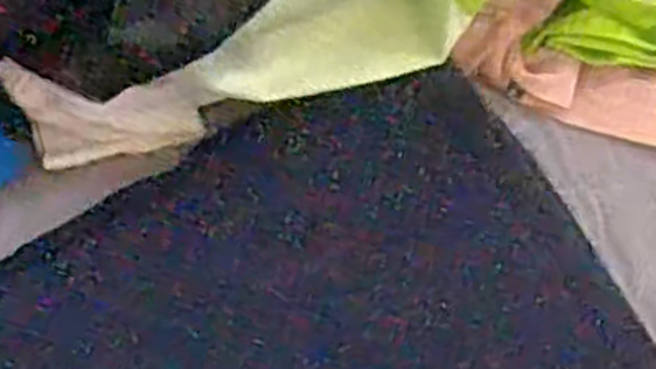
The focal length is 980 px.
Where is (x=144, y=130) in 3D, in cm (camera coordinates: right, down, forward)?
(-8.3, -2.5, 46.0)

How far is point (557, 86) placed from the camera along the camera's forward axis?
433 mm

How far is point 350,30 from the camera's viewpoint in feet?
1.339

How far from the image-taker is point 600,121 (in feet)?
1.404

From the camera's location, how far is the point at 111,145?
456mm

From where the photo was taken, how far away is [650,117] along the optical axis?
42.6 cm

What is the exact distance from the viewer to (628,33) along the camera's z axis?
0.422 metres

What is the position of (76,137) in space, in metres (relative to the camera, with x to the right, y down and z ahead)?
(-0.110, -0.021, 0.446)

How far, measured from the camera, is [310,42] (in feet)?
1.333

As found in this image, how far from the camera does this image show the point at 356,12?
0.407 metres

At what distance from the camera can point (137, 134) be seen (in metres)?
0.459

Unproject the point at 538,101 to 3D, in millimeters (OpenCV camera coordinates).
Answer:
(95, -38, 434)
